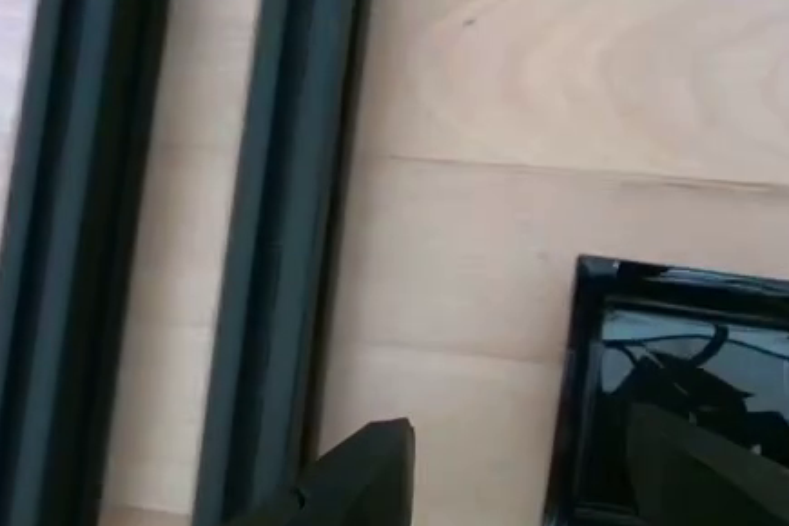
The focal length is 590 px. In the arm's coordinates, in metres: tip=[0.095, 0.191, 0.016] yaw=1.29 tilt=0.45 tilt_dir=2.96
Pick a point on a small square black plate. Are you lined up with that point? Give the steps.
Small square black plate: pixel (737, 350)
Spot straight below the gripper: (511, 415)
Gap right in the image: about 0.045 m
Gap up in the image: about 0.014 m
Image right, in the arm's axes = (cos(yaw), sin(yaw)) = (cos(1.29), sin(1.29)) = (0.277, 0.961)
Image up, in the arm's axes = (-sin(yaw), cos(yaw)) = (-0.961, 0.277)
Move = gap right * image right + gap up * image up = 0.045 * (0.277, 0.961) + 0.014 * (-0.961, 0.277) = (-0.001, 0.047) m
New position = tip + move = (0.095, 0.191) + (-0.001, 0.047) = (0.094, 0.238) m
Distance to move = sqrt((-0.001)^2 + 0.047^2) = 0.047 m
Lined up (within 0.02 m)? 0.047 >= 0.02, so no
